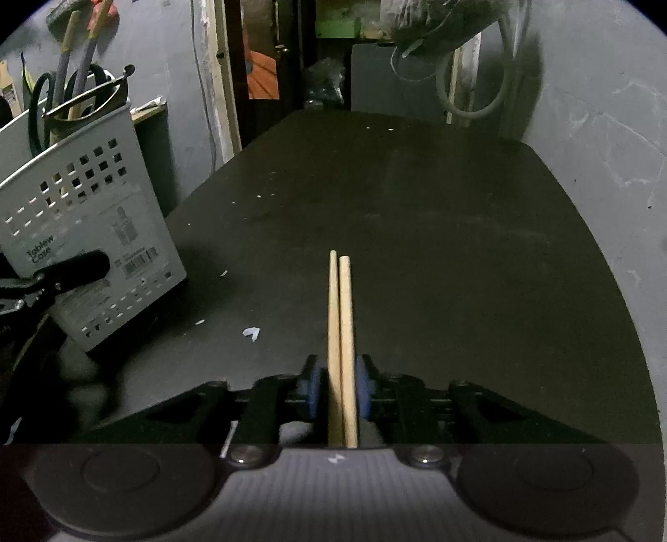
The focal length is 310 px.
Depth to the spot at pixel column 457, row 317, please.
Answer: 0.200 m
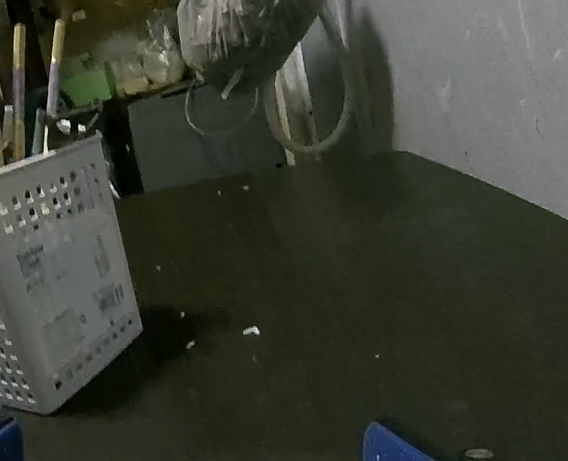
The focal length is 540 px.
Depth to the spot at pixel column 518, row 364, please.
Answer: 0.268 m
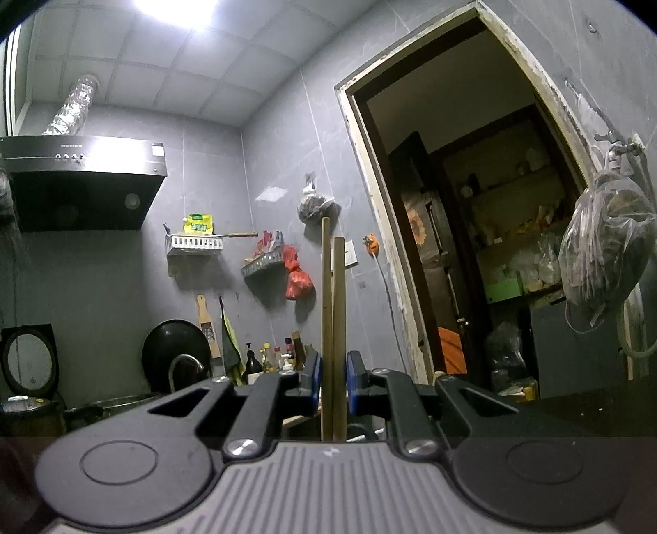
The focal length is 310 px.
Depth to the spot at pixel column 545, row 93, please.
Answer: 0.623 m
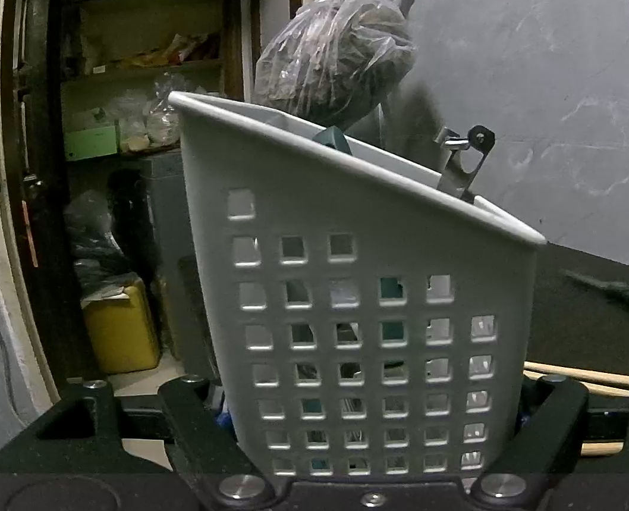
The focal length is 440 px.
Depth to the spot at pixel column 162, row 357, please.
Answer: 1.761 m
